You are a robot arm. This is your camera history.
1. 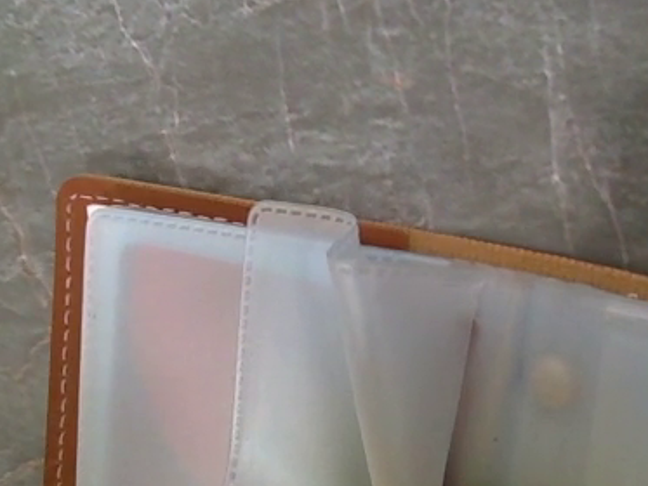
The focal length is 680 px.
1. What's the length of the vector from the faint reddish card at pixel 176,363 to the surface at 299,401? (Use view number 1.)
2.2 cm.
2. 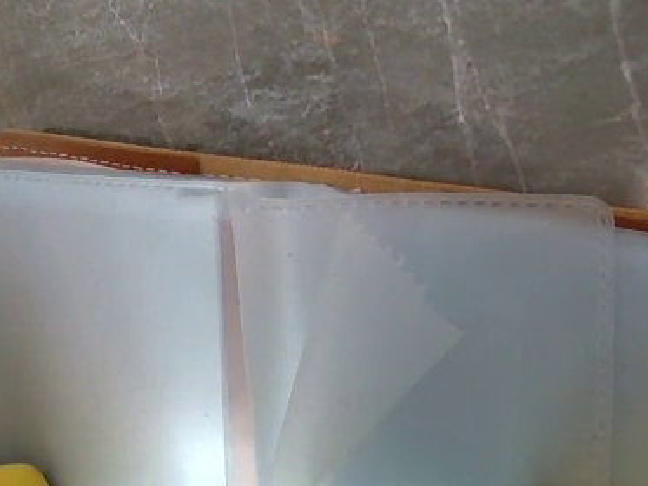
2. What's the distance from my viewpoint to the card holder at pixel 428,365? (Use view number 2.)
8.7 cm.
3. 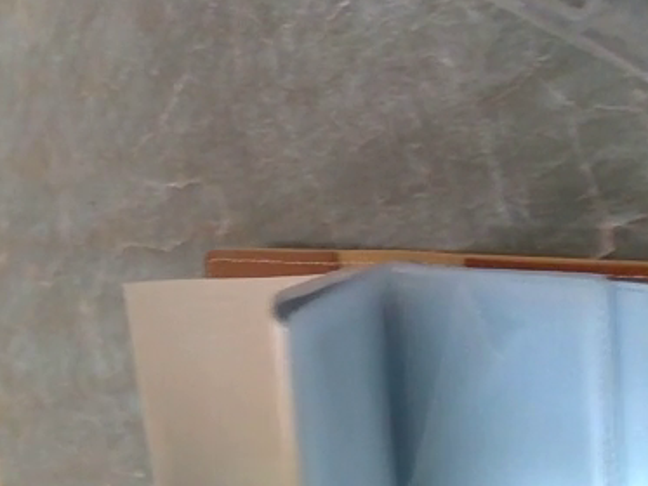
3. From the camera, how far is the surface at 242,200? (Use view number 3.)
22.4 cm.
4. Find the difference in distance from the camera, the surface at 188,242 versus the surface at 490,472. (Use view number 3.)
11.5 cm.
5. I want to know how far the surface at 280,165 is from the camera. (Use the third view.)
20.5 cm.
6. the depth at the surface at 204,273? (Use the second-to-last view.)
10.7 cm.
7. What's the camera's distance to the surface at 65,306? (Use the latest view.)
37.8 cm.
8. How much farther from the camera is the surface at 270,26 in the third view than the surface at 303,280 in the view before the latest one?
10.5 cm.
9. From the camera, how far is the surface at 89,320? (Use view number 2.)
12.1 cm.
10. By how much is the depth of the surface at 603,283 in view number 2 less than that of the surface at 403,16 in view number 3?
8.3 cm.
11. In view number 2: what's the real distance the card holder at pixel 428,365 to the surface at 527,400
1.3 cm.
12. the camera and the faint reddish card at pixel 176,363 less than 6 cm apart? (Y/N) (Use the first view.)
N.
